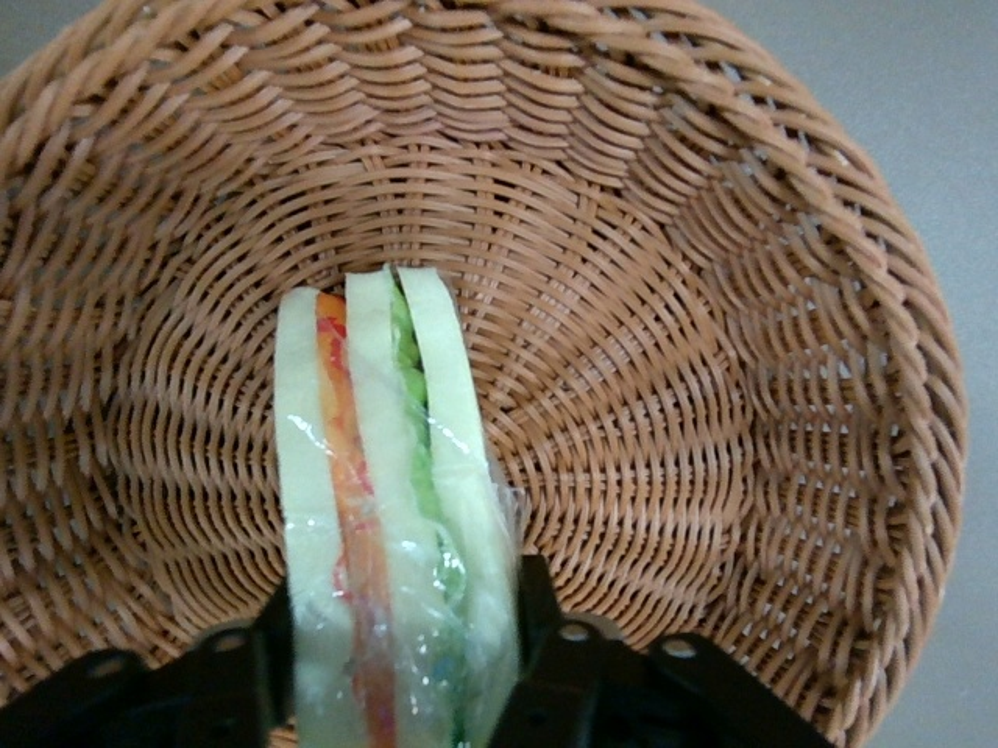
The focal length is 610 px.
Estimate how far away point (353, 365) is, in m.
0.157
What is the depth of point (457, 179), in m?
0.182
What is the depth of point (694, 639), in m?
0.111
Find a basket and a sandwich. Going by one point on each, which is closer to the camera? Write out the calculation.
Basket: at (654, 314), depth ≈ 18.8 cm
Sandwich: at (384, 466), depth ≈ 14.5 cm
Compare the depths: 14.5 < 18.8
Answer: sandwich
